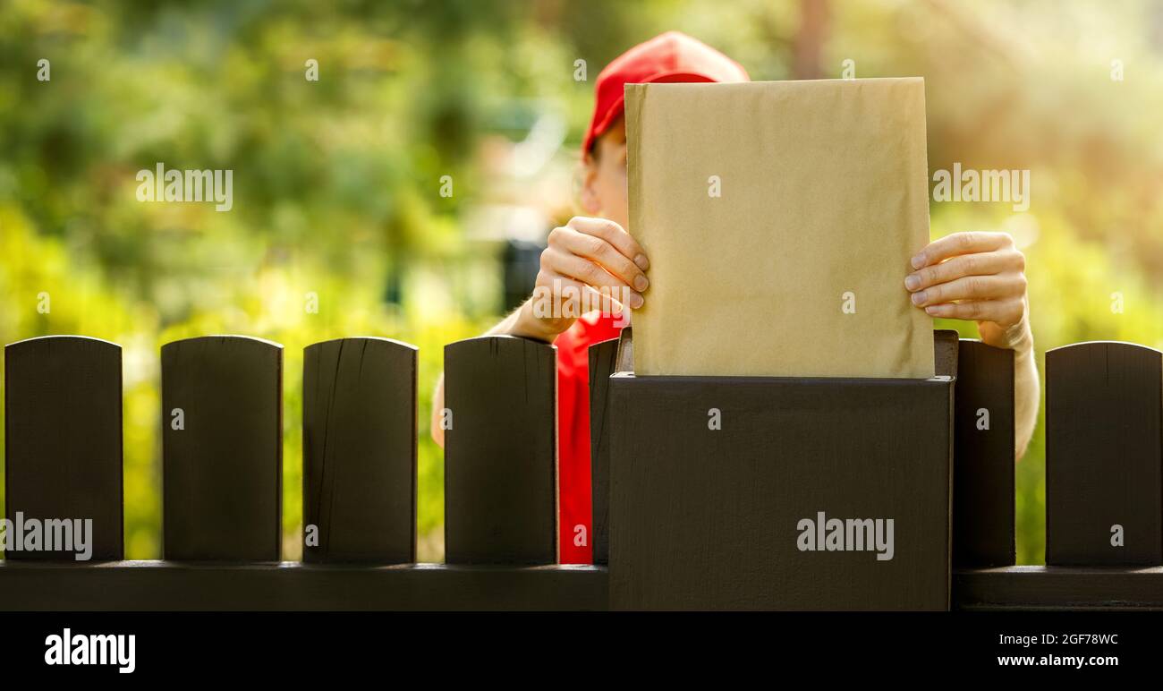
the brown kraft envelope at (779, 227), width
No need to be exact.

Around 24 centimetres across.

Of the brown kraft envelope at (779, 227) and the red baseball cap at (656, 69), which one is farther from the camera?

That would be the red baseball cap.

